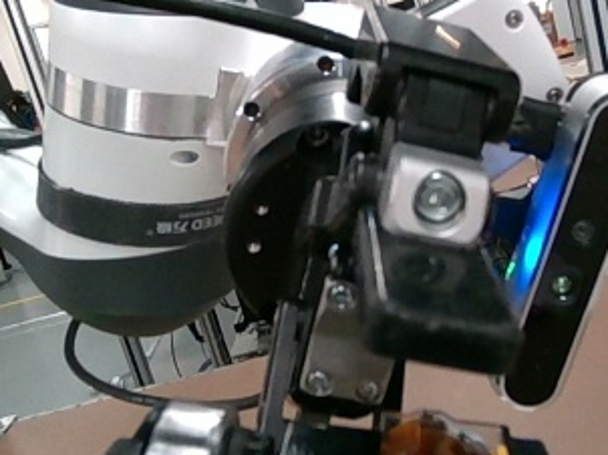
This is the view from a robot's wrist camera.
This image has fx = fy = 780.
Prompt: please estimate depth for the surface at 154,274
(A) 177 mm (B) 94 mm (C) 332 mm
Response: (C) 332 mm

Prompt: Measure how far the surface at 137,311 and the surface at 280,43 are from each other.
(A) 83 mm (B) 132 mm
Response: (B) 132 mm

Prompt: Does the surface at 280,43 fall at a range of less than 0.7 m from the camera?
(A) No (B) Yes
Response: (B) Yes

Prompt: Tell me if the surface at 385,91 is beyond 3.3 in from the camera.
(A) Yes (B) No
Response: (A) Yes

